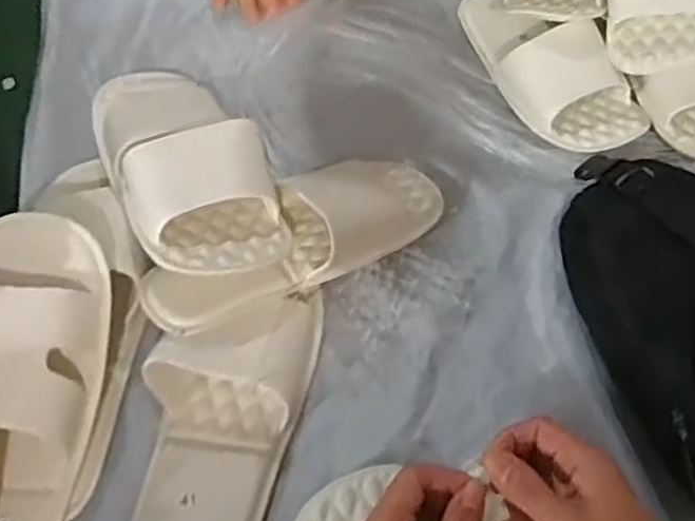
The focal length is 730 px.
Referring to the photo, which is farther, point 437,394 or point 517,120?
point 517,120

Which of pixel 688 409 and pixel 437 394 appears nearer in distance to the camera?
pixel 688 409

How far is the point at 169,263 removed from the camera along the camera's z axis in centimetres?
52.8

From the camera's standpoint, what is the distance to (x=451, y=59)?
2.197 feet

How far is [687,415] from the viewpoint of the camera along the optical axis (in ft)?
1.48

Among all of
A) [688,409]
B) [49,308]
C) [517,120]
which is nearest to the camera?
[688,409]

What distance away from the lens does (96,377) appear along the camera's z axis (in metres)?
0.54

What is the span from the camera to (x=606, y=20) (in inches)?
23.60

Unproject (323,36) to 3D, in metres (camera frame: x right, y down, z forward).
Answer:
(-0.020, -0.220, 0.703)

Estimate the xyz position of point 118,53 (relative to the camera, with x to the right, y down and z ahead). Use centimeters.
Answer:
(-21.6, -20.7, 74.4)

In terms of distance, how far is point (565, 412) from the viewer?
0.51 metres

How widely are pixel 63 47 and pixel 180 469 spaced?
0.44 m

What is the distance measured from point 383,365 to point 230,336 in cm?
10.9

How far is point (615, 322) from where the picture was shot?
488 millimetres

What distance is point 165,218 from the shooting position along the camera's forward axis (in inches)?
21.05

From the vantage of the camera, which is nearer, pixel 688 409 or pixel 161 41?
pixel 688 409

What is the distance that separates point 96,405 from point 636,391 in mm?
358

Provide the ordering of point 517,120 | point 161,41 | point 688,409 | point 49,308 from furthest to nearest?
1. point 161,41
2. point 517,120
3. point 49,308
4. point 688,409

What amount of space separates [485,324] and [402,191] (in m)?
0.13

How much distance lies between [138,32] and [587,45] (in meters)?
0.45

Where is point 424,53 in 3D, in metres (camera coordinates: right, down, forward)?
(0.076, -0.199, 0.677)

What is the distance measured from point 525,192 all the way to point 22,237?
369mm

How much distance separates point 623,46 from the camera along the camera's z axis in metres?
0.59
